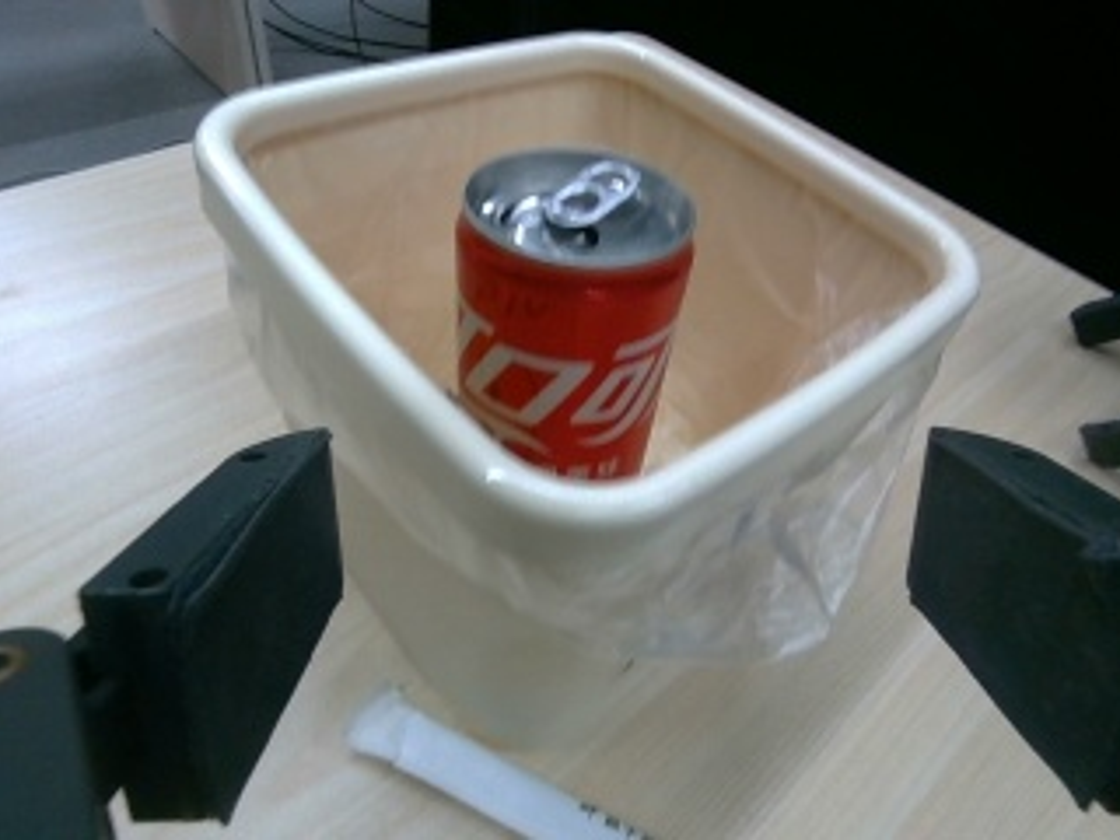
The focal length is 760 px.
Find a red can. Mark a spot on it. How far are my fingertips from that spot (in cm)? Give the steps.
Where the fingertips would meet: pixel (635, 471), depth: about 11.4 cm
Red can: pixel (572, 316), depth: about 16.6 cm
Ahead = object depth - fingertip depth = 16.6 - 11.4 = 5.2 cm
Right of the fingertips: about -0.9 cm
Down from the fingertips: about -3.0 cm
Distance = sqrt(ahead^2 + right^2 + down^2) = sqrt(5.2^2 + (-0.9)^2 + (-3.0)^2) = 6.1 cm
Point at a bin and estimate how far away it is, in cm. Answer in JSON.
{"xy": [355, 397], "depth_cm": 15.2}
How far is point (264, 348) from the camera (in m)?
0.182
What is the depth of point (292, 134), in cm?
20.5
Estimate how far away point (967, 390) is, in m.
0.387
